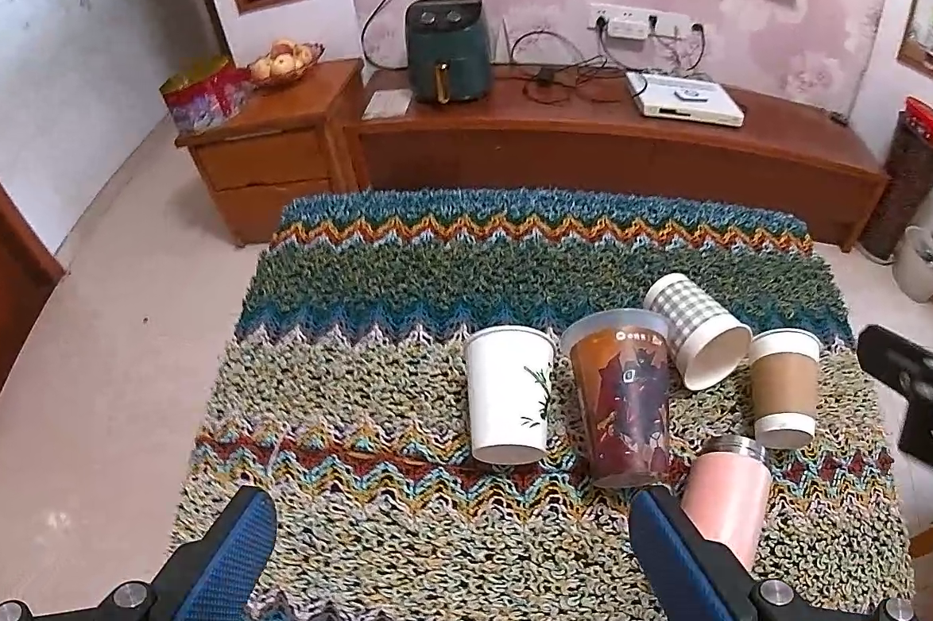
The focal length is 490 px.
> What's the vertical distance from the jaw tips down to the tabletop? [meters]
The drop is 0.226 meters.
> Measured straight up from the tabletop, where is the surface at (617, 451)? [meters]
It's 0.055 meters up.
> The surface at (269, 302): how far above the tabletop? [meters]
Its height is 0.000 meters.
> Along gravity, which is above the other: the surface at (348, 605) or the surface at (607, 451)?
The surface at (607, 451) is higher.
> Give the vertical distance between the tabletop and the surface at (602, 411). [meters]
Its height is 0.056 meters.
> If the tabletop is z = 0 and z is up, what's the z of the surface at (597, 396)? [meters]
It's 0.058 meters up.
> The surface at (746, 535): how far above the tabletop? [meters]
Its height is 0.060 meters.
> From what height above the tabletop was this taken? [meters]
It's 0.354 meters up.
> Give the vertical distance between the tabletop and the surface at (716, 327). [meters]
Its height is 0.064 meters.
